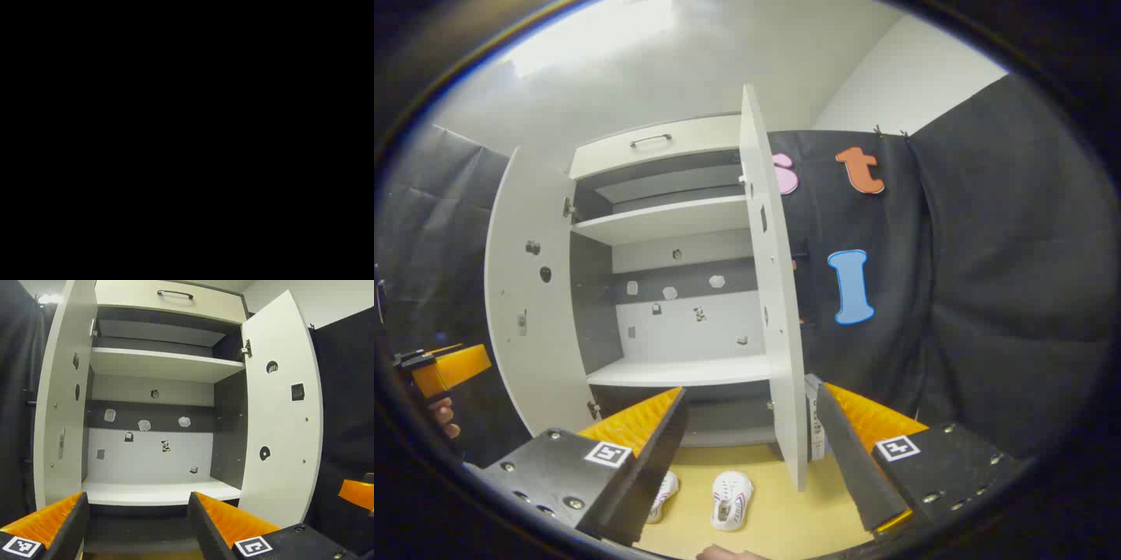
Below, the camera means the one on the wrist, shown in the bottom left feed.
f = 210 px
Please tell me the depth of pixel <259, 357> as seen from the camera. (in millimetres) 535 mm.
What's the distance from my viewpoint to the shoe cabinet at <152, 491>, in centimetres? 58.9 cm.
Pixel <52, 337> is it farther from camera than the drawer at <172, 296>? No.
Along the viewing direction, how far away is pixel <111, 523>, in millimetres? 637 mm.
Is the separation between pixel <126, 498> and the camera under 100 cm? Yes.
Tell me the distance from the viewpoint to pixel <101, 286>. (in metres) 0.490 m.
